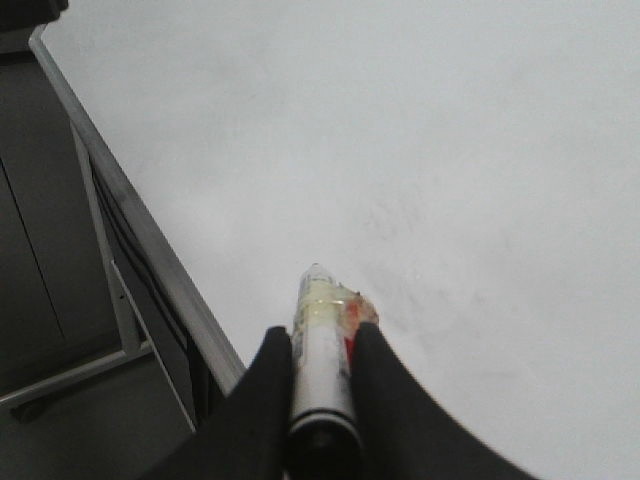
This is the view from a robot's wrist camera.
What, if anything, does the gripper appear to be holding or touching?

The gripper appears to be holding a slender, pale object with a patch of red on its side.

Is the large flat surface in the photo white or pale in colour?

Yes, the large flat surface is white or pale grey.

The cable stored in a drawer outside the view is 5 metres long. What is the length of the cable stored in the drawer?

5 metres

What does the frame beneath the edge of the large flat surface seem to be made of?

The frame seems to be made of metal.

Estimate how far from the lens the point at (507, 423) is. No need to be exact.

The distance from the camera to the point at (507, 423) comes out to 8 inches.

